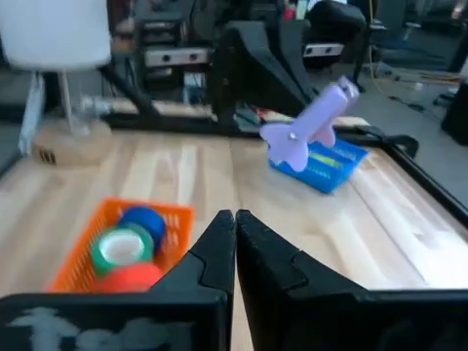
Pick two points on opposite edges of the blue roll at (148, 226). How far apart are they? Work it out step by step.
Physical size ≈ 5.2 cm
Edges: (127, 210), (163, 238)
Size in pixels = √((163 − 127)² + (238 − 210)²) = 46 px
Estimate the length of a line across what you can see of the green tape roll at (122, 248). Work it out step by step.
Physical size ≈ 6.1 cm
Edges: (92, 257), (151, 237)
Size in pixels = √((151 − 92)² + (257 − 237)²) = 62 px
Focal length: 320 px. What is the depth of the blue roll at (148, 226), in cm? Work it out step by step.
Depth = focal length × physical size ÷ size in pixels = 320 × 5.2 ÷ 46 = 36.2 cm
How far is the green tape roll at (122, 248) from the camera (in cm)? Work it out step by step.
Depth = focal length × physical size ÷ size in pixels = 320 × 6.1 ÷ 62 = 31.5 cm
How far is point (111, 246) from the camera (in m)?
0.328
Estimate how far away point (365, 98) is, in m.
3.749
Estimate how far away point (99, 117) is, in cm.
67.7
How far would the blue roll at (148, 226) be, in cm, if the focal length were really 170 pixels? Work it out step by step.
Depth = focal length × physical size ÷ size in pixels = 170 × 5.2 ÷ 46 = 19.2 cm
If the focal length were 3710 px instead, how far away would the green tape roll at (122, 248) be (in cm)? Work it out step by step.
Depth = focal length × physical size ÷ size in pixels = 3710 × 6.1 ÷ 62 = 365.0 cm
